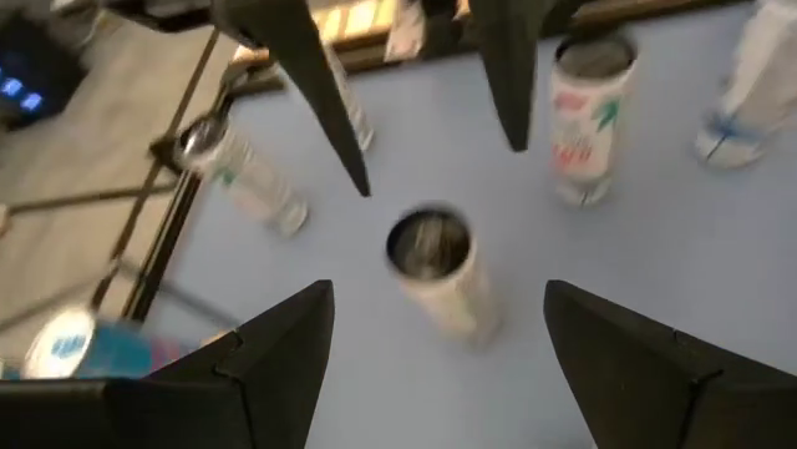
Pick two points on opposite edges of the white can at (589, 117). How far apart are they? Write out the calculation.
Actual size ≈ 4.9 cm
Opposite edges: (553, 111), (619, 123)
Size in pixels = √((619 − 553)² + (123 − 111)²) = 67 px
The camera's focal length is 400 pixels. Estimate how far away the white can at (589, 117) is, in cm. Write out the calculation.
Distance = focal length × actual size ÷ size in pixels = 400 × 4.9 ÷ 67 = 29.3 cm
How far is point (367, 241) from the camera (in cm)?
46.3
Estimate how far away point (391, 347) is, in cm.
38.9
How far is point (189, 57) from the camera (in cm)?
233.7
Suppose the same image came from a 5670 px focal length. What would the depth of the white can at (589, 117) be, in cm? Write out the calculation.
Distance = focal length × actual size ÷ size in pixels = 5670 × 4.9 ÷ 67 = 414.7 cm
